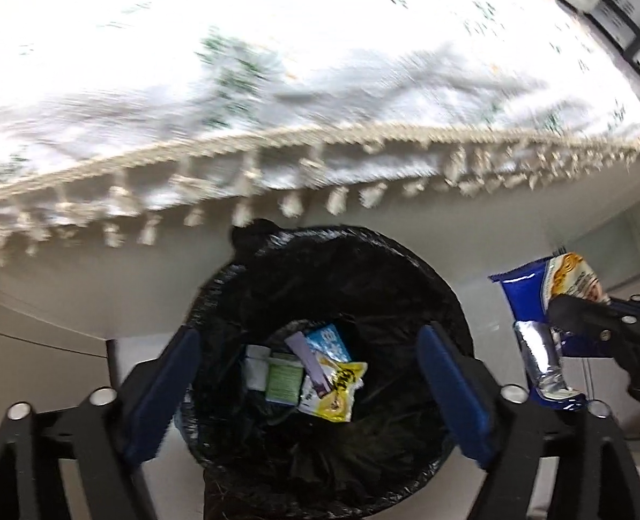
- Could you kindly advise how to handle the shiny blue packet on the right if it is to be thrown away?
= Please grip it gently and hold it over the middle of the bin before letting go.
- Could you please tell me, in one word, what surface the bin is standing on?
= Floor
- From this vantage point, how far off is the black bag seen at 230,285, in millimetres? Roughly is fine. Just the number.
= 283
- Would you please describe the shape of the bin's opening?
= The bin's opening is roughly round.
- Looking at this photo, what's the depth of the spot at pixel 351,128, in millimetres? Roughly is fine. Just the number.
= 141
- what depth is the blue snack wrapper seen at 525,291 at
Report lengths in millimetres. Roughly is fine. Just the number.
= 142
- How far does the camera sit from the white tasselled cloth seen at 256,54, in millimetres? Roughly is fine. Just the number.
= 98
